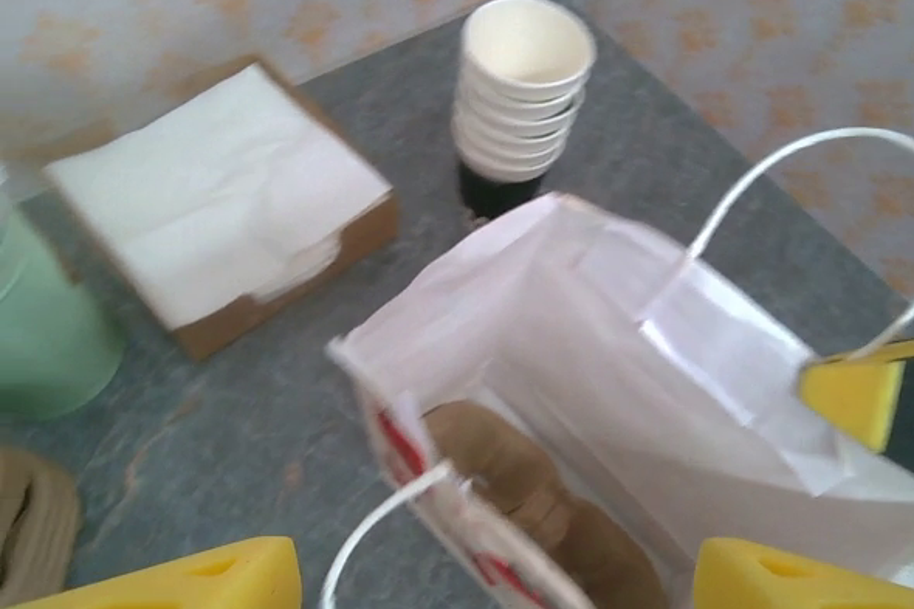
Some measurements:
### gripper too close to the brown pulp cup carrier at (39,501). which way should it move sideways, left or right?
right

### is the gripper left of the bag at (569,319)? Answer yes or no.
yes

### Which vertical direction in the frame gets the bag at (569,319) over to the brown pulp cup carrier at (39,501)?
down

